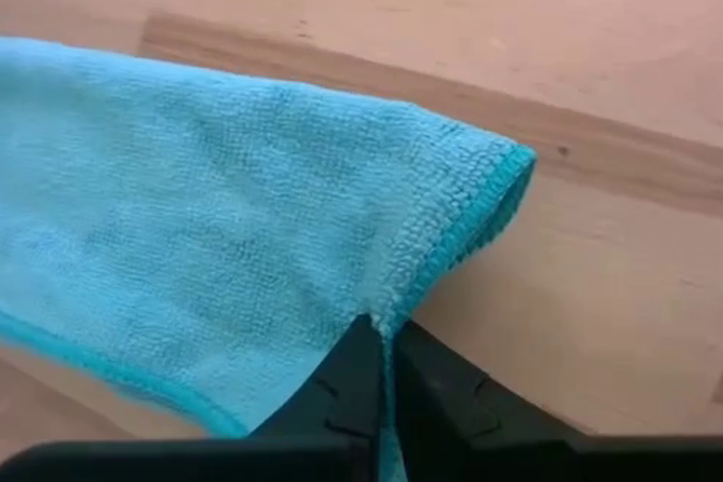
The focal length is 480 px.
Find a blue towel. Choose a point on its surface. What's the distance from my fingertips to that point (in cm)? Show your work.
Where the fingertips would meet: at (397, 337), depth ~ 10.9 cm
Blue towel: at (160, 216), depth ~ 14.1 cm
Forward = object depth - fingertip depth = 14.1 - 10.9 = 3.2 cm
Right of the fingertips ~ -6.6 cm
Down from the fingertips ~ -3.0 cm
Straight-line distance = sqrt(forward**2 + right**2 + down**2) = sqrt(3.2**2 + (-6.6)**2 + (-3.0)**2) = 7.9 cm
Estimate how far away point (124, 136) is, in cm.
14.3
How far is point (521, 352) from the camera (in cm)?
11.7
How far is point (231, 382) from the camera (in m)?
0.13
